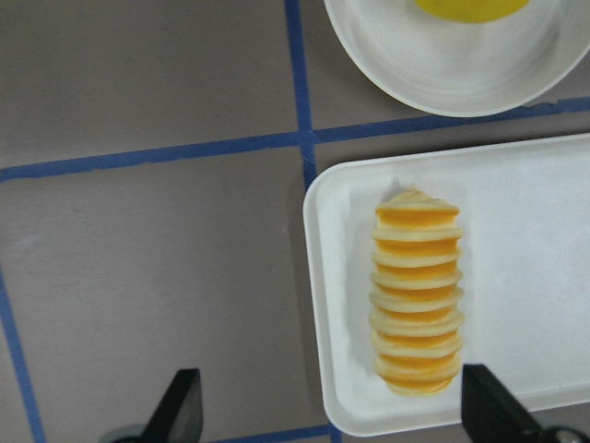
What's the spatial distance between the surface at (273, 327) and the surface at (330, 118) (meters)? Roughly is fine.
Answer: Approx. 0.16 metres.
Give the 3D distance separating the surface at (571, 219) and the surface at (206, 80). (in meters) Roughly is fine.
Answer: Approx. 0.29 metres.
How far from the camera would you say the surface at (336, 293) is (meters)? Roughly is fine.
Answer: Approx. 0.33 metres.
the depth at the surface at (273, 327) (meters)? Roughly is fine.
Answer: Approx. 0.33 metres.
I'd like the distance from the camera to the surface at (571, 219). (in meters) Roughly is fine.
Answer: Approx. 0.33 metres.
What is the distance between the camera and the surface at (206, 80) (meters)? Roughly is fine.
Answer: Approx. 0.30 metres.
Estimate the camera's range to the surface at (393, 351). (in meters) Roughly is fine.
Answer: Approx. 0.30 metres.
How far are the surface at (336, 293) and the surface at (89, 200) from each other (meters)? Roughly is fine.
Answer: Approx. 0.19 metres.
